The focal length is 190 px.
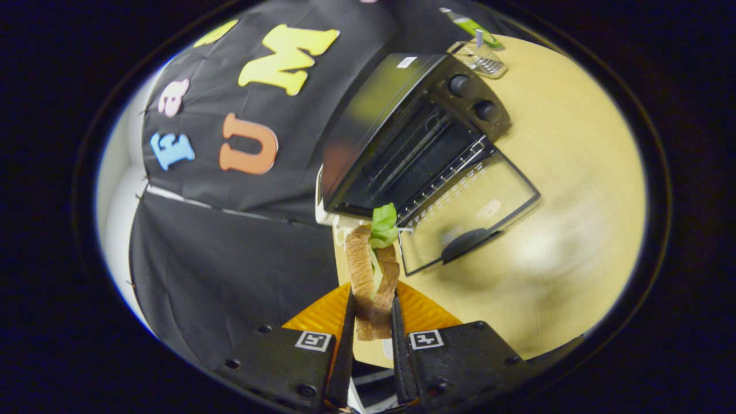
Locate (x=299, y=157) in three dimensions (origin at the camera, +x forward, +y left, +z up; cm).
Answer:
(73.0, 32.2, 26.2)

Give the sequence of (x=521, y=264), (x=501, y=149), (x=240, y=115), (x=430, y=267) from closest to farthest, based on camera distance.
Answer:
(x=521, y=264) < (x=501, y=149) < (x=430, y=267) < (x=240, y=115)

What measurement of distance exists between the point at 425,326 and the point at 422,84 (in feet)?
0.898

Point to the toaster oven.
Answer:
[402,132]

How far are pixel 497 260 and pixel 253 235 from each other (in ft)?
3.586

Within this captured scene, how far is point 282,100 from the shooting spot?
520mm

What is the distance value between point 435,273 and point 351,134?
0.347 meters

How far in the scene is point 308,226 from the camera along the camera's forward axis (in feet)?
3.545

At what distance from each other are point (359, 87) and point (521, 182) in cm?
62.6

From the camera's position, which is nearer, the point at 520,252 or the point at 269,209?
the point at 520,252

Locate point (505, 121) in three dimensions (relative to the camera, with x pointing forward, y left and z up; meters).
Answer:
(0.214, -0.222, 0.172)

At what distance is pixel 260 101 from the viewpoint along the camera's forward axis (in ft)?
1.622

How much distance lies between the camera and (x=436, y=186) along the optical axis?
340mm

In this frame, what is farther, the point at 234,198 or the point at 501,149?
the point at 234,198

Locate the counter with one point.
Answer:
(563, 172)

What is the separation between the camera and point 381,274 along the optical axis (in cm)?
12.2

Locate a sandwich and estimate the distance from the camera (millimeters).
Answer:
(372,276), 120 millimeters

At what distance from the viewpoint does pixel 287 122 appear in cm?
59.7

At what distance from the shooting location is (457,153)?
302 mm

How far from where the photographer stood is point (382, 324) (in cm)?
10.4
